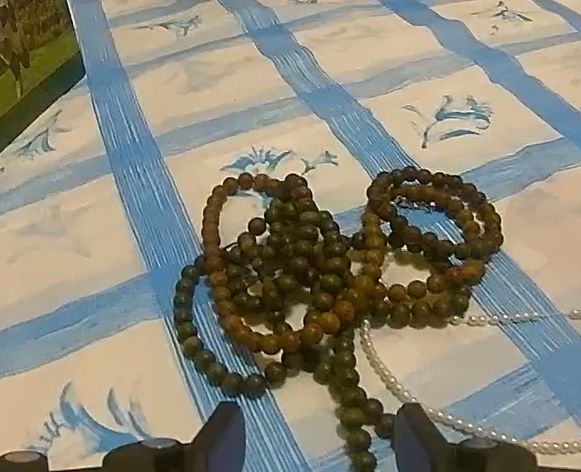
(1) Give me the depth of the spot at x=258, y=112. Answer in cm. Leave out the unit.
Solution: 35.5
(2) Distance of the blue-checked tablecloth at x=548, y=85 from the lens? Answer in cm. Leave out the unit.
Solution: 35.9
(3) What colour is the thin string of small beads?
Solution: White
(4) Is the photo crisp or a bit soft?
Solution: A bit soft
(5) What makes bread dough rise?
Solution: Yeast
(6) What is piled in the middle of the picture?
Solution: Strings of round beads
